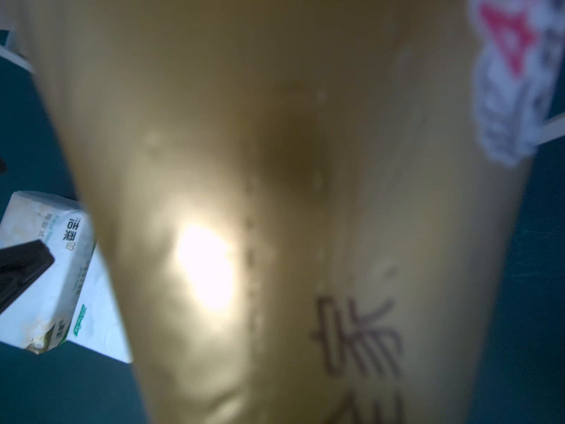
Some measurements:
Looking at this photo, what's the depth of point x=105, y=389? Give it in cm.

Roughly 28.2 centimetres from the viewpoint.

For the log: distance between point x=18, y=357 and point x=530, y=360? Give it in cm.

roughly 57.1 centimetres

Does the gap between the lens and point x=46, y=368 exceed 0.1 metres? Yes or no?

yes

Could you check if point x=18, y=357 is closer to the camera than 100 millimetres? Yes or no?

no

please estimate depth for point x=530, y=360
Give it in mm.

That's 248 millimetres.

